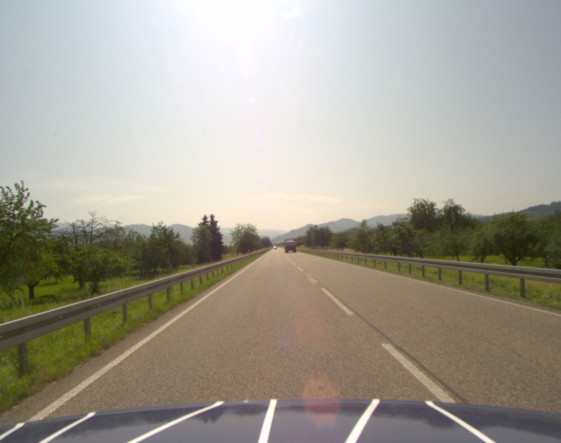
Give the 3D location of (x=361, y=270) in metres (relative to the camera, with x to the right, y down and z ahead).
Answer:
(4.82, 2.97, 17.93)

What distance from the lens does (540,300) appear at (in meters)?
8.83

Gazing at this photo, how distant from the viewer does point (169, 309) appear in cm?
786

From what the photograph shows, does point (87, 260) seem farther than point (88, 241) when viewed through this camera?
No

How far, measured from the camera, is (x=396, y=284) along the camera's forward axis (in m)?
11.6

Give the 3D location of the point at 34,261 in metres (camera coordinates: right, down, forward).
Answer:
(-17.82, 2.90, 21.32)

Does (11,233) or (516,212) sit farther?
(516,212)

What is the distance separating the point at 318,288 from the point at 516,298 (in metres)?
6.11

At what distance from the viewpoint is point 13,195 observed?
73.2 ft

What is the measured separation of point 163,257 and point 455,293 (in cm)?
4607

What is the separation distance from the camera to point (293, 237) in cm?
7622

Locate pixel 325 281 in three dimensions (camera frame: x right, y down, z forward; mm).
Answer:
(2017, 2733, 13442)

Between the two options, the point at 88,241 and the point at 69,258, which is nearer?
the point at 69,258

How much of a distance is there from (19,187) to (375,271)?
86.0ft

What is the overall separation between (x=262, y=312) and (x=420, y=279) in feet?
28.0

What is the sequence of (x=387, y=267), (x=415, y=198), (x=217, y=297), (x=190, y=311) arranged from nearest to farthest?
(x=190, y=311) < (x=217, y=297) < (x=387, y=267) < (x=415, y=198)

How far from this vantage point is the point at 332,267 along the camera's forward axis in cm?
2113

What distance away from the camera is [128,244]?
197 feet

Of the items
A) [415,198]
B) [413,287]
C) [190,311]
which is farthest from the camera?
[415,198]

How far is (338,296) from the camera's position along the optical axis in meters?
9.40

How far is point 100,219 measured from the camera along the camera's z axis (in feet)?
138

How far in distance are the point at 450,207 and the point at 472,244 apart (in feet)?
138

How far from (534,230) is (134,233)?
6112 cm
